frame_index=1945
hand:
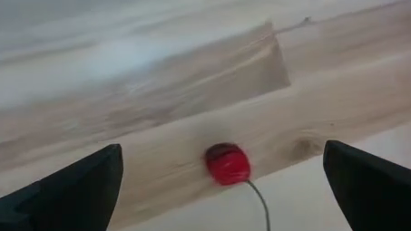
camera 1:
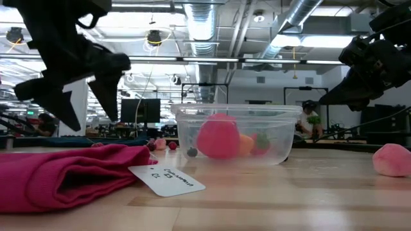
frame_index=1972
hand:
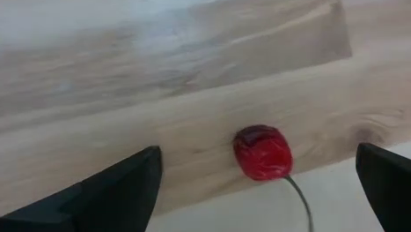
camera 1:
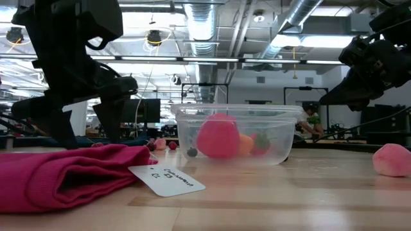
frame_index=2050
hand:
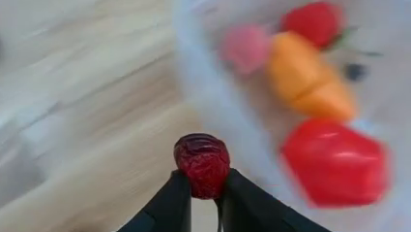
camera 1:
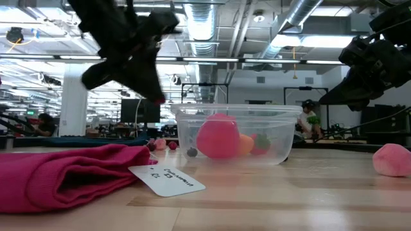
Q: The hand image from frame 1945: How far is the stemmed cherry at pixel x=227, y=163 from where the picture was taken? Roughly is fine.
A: 0.15 m
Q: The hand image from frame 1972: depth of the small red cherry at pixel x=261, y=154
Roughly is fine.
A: 0.10 m
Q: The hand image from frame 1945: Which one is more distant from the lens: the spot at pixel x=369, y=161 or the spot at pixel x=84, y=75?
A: the spot at pixel x=84, y=75
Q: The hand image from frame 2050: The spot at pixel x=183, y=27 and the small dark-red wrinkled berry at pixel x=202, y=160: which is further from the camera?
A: the spot at pixel x=183, y=27
